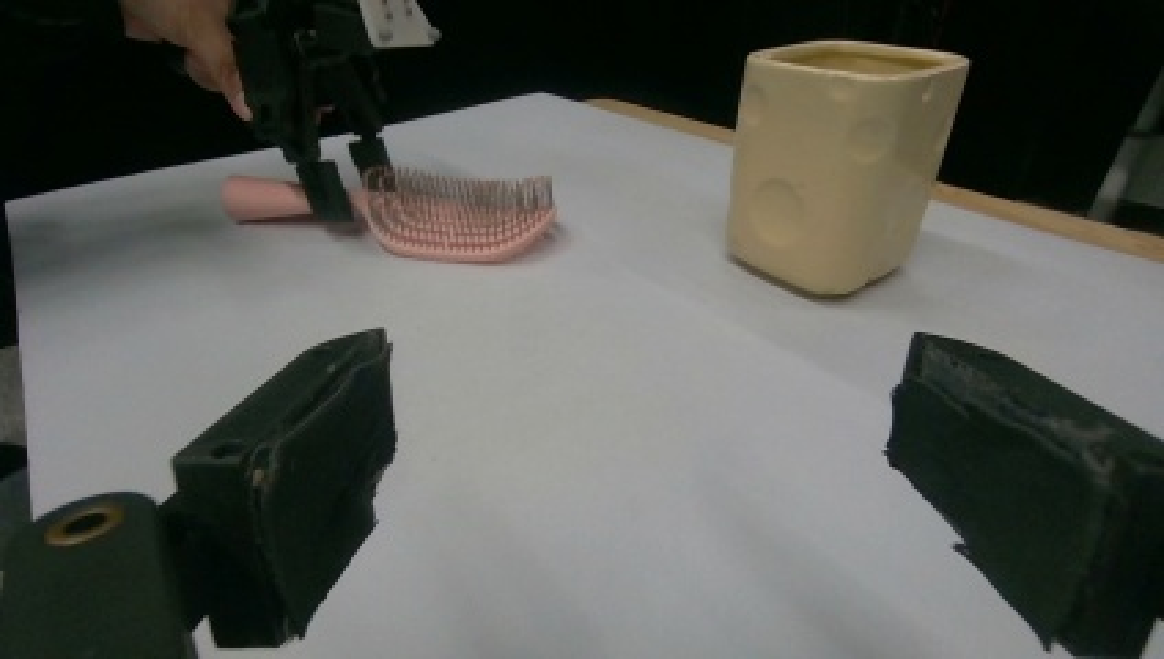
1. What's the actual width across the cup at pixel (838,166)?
Around 3.9in
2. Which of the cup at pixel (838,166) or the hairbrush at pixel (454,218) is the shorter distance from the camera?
The cup
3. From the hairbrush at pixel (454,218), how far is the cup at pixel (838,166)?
Around 8.6in
